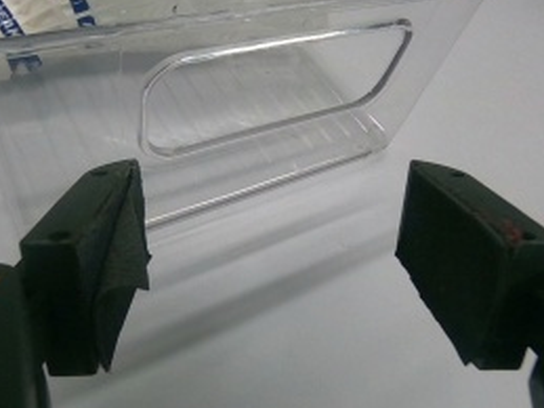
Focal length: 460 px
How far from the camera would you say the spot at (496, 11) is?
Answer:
323 mm
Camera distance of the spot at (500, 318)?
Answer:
83 mm
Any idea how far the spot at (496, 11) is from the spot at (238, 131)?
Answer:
237 mm
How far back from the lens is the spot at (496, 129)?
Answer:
240 mm
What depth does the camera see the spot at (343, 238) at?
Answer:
173 mm
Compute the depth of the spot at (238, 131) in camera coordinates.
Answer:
190 mm
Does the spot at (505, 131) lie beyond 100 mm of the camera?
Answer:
yep
